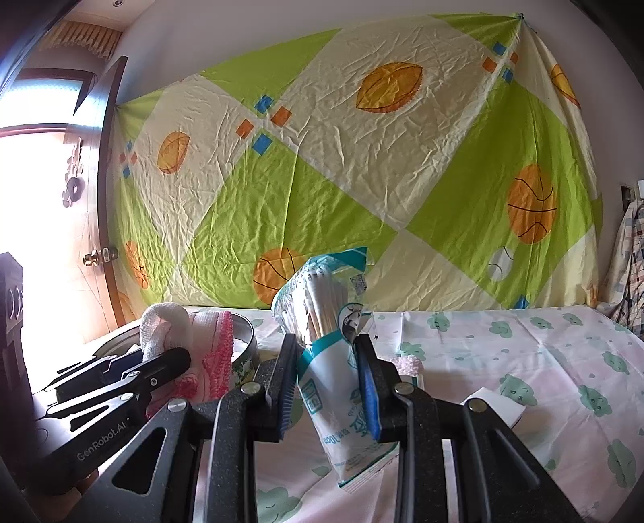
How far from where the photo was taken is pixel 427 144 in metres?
0.379

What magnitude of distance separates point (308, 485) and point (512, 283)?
0.499m

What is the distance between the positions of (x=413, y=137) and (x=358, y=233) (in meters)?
0.214

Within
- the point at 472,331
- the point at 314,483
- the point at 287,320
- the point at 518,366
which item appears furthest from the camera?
the point at 472,331

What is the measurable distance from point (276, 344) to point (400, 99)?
1.672 feet

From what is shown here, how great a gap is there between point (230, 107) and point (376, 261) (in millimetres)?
492

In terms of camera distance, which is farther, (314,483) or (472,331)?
(472,331)

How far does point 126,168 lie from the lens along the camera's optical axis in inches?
23.04

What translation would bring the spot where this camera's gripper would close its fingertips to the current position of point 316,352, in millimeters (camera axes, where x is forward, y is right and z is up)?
(-33, -4, 6)

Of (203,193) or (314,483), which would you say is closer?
(314,483)

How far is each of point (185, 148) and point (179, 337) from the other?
1.920 feet

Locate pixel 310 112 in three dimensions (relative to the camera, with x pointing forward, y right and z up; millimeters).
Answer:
(414, -28, 329)

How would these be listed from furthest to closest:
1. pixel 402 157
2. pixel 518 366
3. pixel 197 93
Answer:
pixel 197 93
pixel 402 157
pixel 518 366

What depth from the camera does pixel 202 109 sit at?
469 millimetres

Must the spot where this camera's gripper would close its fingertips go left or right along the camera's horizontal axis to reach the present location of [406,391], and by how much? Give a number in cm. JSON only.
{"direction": "right", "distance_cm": 2.6}

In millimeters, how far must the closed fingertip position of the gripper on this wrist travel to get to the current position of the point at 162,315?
115

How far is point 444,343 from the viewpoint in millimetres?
347

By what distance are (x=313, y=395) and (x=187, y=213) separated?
1.984ft

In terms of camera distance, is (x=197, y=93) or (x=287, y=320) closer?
(x=287, y=320)

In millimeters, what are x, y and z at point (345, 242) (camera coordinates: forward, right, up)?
(469, 39, 66)

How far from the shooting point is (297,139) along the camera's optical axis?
435mm

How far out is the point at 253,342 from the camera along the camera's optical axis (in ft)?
0.932

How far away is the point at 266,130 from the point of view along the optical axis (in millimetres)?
445

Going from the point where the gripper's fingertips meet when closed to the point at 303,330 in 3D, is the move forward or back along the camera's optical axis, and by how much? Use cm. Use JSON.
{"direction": "back", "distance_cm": 2.1}

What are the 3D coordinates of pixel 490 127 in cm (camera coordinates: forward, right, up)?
(33.1, 31.9, 28.9)

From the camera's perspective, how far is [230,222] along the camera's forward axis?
0.518 metres

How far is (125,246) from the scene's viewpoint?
2.156 ft
